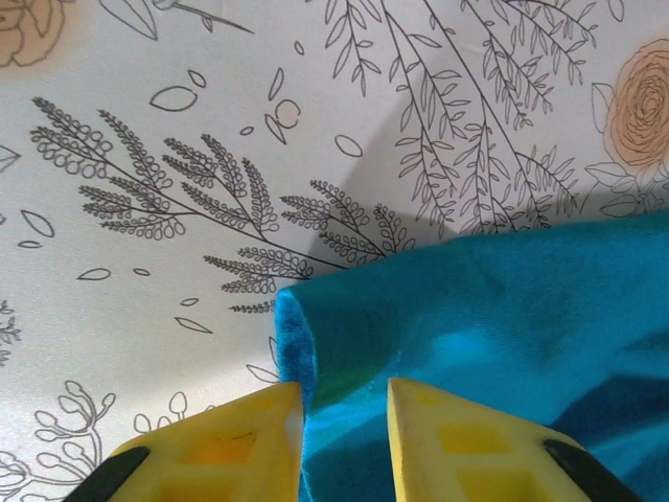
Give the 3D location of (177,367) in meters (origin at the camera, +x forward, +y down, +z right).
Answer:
(0.098, 0.028, -0.039)

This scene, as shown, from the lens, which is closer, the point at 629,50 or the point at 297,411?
the point at 297,411

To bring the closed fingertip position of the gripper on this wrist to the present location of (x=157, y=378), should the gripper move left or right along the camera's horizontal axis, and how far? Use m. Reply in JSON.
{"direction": "left", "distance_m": 0.045}

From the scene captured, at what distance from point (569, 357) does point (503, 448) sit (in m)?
0.084

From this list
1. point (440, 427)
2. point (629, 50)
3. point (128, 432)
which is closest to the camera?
point (440, 427)

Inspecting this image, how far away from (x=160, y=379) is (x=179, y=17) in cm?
7.9

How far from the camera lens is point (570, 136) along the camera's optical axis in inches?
4.81

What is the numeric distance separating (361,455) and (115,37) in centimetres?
12.0

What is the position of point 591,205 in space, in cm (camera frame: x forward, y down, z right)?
(13.4, -1.5, 8.4)

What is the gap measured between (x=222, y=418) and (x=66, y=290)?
44 mm

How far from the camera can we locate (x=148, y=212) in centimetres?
8.6

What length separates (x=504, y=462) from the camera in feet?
0.192

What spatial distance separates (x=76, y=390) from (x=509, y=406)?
12.4 cm

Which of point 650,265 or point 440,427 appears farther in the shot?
point 650,265

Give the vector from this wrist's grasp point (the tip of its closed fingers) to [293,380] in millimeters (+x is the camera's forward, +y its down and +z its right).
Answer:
(8, -2, -13)

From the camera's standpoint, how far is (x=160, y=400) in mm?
99

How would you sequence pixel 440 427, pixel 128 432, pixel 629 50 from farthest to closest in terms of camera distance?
pixel 629 50 → pixel 128 432 → pixel 440 427

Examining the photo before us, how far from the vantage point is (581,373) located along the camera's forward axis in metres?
0.141

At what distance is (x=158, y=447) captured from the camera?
6.4 cm

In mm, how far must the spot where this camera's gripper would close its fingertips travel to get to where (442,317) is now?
34

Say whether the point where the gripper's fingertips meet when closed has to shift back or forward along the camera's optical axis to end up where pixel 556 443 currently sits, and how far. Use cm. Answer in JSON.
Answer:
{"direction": "back", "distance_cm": 3.1}

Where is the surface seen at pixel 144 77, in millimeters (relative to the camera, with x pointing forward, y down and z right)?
(79, -34, -38)

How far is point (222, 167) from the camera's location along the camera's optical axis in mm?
89

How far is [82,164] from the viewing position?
0.261ft

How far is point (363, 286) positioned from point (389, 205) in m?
0.022

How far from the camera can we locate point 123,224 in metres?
0.085
